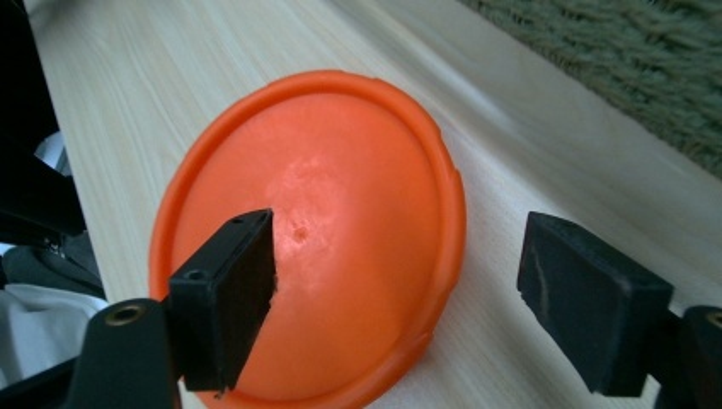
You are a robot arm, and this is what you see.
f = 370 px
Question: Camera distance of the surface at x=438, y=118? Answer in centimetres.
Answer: About 16.7 cm

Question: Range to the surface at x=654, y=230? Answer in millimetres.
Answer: About 124 mm

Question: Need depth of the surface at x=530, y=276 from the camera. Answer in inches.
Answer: About 3.7 in

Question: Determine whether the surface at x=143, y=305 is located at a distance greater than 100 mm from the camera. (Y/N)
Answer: N

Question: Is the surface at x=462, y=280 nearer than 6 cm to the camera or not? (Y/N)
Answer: N

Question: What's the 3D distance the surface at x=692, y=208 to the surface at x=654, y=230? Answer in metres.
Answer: About 0.013 m

